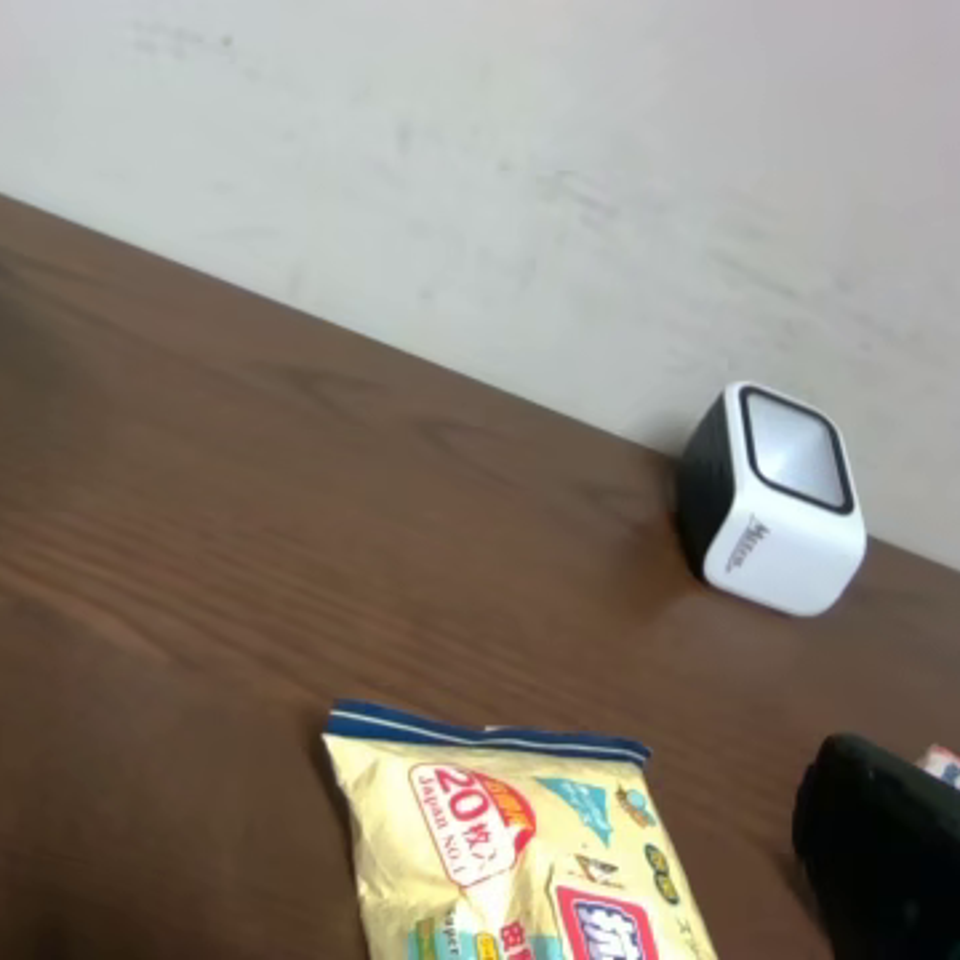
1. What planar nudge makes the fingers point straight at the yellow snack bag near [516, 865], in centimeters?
Right by 4.3 cm; down by 13.9 cm
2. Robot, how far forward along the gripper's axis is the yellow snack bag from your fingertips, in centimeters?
10.7 cm
